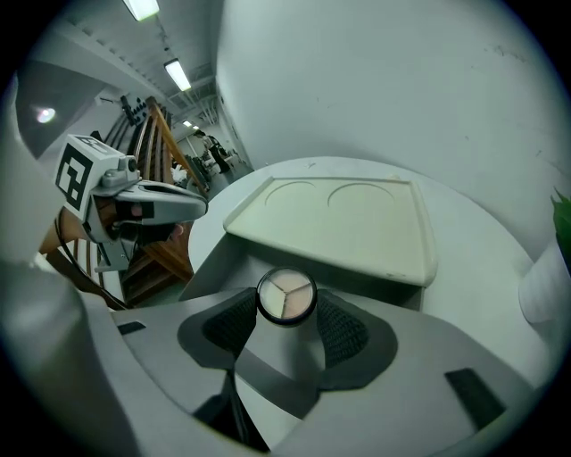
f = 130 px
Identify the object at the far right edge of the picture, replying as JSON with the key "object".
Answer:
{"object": "potted plant"}
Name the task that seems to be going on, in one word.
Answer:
Grasping
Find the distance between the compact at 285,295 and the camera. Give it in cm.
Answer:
about 9.4 cm
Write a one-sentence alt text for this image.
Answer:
A gripper holds a small round compact above a white table with a pale tray on it, while another gripper device is visible on the left.
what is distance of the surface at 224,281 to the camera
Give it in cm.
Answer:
about 19.7 cm
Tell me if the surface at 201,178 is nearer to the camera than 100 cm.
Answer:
nope
